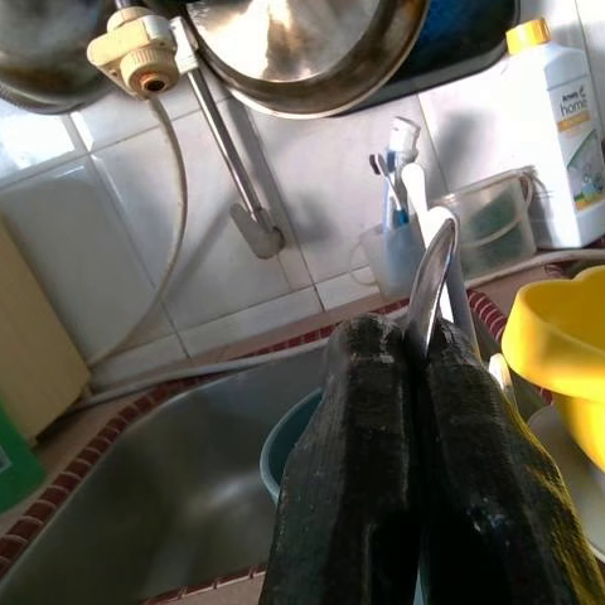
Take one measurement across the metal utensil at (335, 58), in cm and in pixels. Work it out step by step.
Real size: about 20.4 cm
Opposite edges: (207, 58), (405, 58)
Size in the image = 405 - 207 = 198 px
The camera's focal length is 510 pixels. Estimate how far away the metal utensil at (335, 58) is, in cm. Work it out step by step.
Distance = focal length * real size / size in the image = 510 * 20.4 / 198 = 52.5 cm
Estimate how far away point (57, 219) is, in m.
0.611
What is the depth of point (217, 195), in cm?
60.5
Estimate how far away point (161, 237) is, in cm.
61.9
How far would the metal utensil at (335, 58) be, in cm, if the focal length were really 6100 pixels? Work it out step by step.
Distance = focal length * real size / size in the image = 6100 * 20.4 / 198 = 628.5 cm
